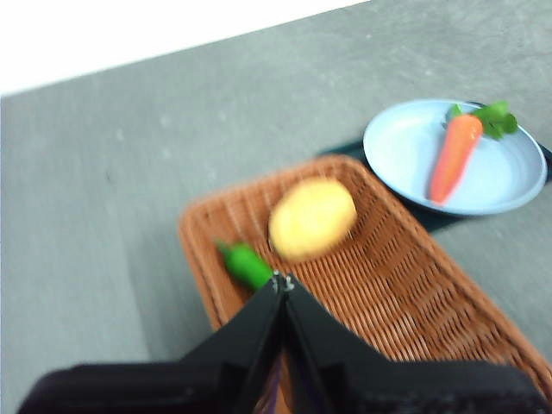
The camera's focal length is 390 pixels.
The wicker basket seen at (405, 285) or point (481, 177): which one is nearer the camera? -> the wicker basket seen at (405, 285)
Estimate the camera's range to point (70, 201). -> 47.1 centimeters
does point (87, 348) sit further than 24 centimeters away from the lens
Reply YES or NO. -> YES
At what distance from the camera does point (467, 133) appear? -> 46.8 centimeters
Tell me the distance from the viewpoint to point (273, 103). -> 59.2 centimeters
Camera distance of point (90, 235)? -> 43.5 centimeters
